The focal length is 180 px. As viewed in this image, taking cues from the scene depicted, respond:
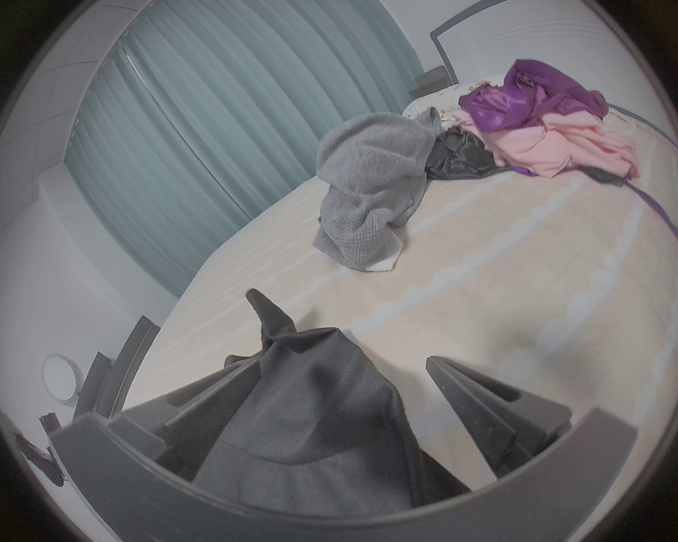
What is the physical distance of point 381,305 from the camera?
0.14 meters

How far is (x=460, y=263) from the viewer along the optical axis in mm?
126

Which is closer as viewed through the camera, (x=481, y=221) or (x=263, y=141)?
(x=481, y=221)

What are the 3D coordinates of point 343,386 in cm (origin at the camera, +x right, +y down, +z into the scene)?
(0.3, 6.6, 9.4)

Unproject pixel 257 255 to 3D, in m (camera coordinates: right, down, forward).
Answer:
(-0.196, -0.039, 0.425)

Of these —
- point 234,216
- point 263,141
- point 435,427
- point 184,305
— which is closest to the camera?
point 435,427

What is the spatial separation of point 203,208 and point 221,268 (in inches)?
43.81

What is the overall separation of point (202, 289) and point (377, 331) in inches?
26.85

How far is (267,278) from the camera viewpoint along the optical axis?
0.964ft

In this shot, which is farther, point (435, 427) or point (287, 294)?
point (287, 294)

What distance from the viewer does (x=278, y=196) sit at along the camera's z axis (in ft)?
4.26

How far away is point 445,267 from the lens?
0.13 m

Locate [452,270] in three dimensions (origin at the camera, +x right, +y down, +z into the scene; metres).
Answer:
(0.087, -0.001, 0.126)

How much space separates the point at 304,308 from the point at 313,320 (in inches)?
0.89

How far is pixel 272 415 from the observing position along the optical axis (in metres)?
0.10

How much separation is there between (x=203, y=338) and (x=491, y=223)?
0.45 metres

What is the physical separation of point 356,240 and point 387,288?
1.84 inches

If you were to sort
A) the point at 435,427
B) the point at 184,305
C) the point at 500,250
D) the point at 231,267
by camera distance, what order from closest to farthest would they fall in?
the point at 435,427 → the point at 500,250 → the point at 231,267 → the point at 184,305

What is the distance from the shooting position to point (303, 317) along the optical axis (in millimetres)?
178

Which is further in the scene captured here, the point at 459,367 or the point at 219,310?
the point at 219,310

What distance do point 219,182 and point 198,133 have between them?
16.29 inches

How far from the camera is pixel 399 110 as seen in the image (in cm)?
101.7

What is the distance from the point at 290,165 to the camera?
1.17 metres
